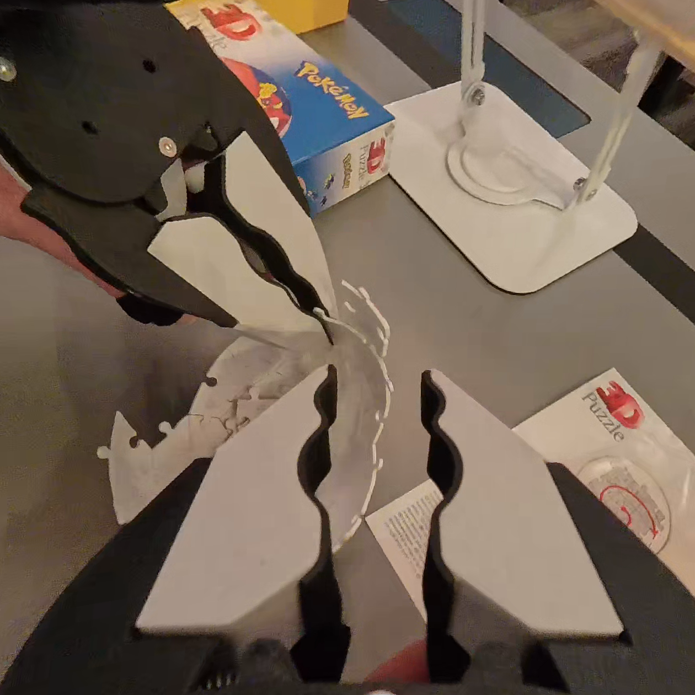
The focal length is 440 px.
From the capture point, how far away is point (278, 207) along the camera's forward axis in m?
0.200

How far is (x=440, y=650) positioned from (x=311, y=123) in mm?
344

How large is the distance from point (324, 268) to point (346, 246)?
142 mm

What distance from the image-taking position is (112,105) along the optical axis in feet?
0.516

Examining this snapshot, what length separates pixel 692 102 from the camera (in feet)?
6.023

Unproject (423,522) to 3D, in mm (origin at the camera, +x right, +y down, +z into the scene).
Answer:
(44, 101, 239)

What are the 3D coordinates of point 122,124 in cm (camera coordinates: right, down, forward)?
(-6.9, -6.7, 15.9)

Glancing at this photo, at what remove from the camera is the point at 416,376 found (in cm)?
29.3

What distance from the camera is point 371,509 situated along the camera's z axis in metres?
0.242

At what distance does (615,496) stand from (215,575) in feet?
0.888

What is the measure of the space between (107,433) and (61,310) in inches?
3.71

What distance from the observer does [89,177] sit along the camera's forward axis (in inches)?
5.97

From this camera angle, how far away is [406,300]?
0.327 meters

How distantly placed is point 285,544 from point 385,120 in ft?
1.120

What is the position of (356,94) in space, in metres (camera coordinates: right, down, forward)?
(0.009, -0.182, 0.364)

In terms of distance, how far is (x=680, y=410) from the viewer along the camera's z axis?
0.952 ft

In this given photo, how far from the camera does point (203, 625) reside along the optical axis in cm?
5.9
